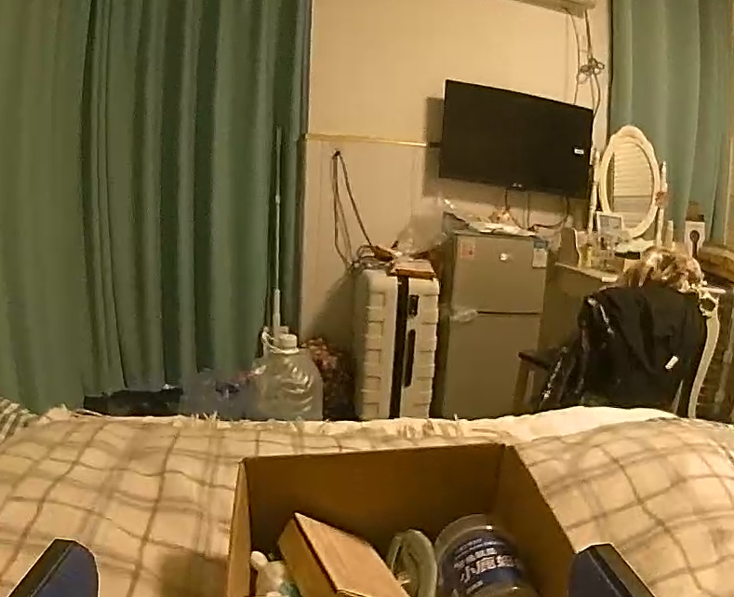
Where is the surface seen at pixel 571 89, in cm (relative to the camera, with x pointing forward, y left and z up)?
(249.0, -97.1, 101.4)

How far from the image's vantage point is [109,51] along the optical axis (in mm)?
2106

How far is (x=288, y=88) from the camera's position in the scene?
2.313 metres

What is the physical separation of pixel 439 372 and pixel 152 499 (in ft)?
5.866

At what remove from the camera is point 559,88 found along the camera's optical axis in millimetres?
2478

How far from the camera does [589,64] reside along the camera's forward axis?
98.07 inches

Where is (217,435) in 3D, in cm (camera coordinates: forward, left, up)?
(62.6, 17.1, -15.4)

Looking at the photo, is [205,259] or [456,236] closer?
[456,236]

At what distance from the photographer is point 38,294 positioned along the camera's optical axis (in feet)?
5.560

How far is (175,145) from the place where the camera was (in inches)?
89.46

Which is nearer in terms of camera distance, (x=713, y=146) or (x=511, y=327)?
(x=511, y=327)

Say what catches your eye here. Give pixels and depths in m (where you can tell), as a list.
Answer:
- water jug (285, 385)
- white bottle (262, 569): 0.381 m
- blue-labelled jar (485, 571): 0.355 m
- small brown carton (350, 576): 0.355 m

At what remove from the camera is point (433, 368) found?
84.25 inches

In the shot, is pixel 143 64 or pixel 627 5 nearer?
pixel 143 64

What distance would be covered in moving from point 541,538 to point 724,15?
330.8 cm

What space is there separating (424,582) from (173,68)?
7.757ft

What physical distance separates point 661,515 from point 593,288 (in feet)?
6.214

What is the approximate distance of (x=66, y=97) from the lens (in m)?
1.910
